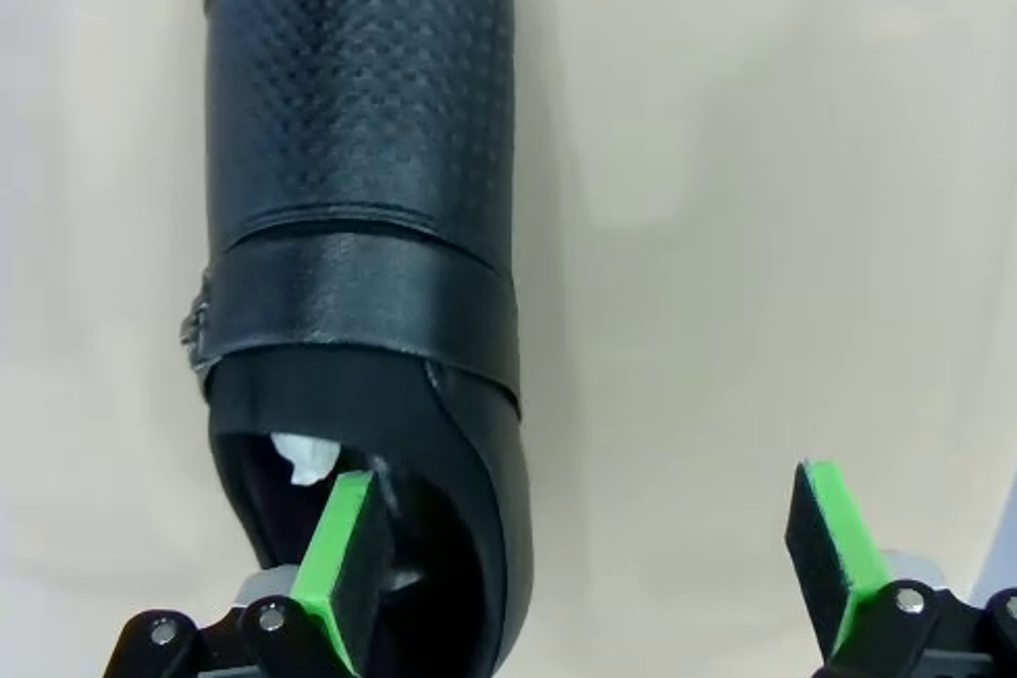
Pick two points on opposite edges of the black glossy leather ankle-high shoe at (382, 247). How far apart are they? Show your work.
Real size ~ 6.4 cm
Opposite edges: (210, 253), (511, 243)
Size in pixels = sqrt((511 - 210)**2 + (253 - 243)**2) = 301 px
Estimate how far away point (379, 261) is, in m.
0.135
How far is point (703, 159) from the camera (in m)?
0.212
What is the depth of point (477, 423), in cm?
14.1
